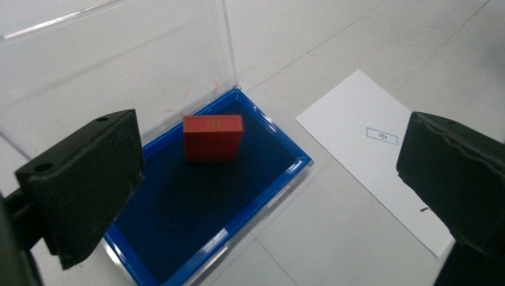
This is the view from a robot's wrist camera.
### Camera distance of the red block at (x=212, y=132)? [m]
0.144 m

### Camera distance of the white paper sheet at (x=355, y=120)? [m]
0.232 m

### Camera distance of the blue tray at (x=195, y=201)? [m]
0.162 m

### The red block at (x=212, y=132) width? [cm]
3.3 cm

